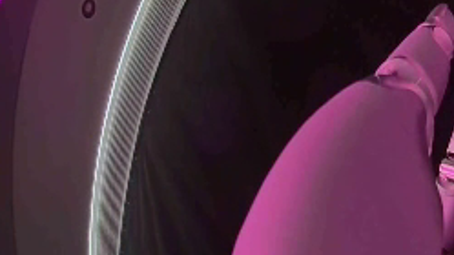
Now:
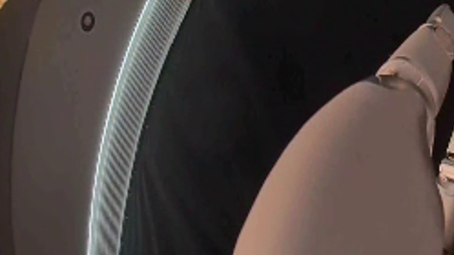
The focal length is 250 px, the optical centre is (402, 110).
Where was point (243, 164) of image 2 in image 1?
[244, 148]
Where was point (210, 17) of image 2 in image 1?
[211, 3]
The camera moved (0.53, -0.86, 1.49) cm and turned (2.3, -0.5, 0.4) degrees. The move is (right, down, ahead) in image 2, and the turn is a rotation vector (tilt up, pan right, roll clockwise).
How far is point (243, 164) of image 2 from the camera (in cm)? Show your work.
Match in image 1: (244, 148)
Lens distortion: too large to triangulate
Estimated depth ≈ 65.5 cm
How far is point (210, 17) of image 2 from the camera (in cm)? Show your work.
Match in image 1: (211, 3)
Lens distortion: too large to triangulate
Estimated depth ≈ 86.1 cm
